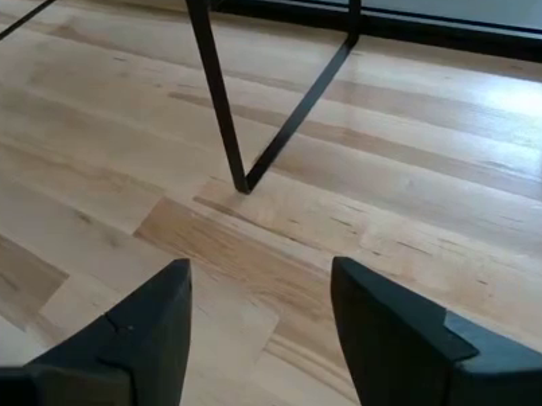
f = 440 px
Q1. Give me the depth of the point at x=487, y=166. (Unit: centimetres)
A1. 30.9

Q2. What's the depth of the point at x=217, y=202 in this frame? (Unit: centimetres)
A2. 30.6

Q3. Find the distance between the point at x=514, y=66 and the camera. (Unit: centimetres)
A3. 36.9

Q4. How far back from the lens is the point at x=470, y=257? (Unit: centimetres)
A4. 26.7

Q5. The point at x=30, y=120 and the point at x=221, y=191: which one is nearer to the camera?
A5. point at x=221, y=191

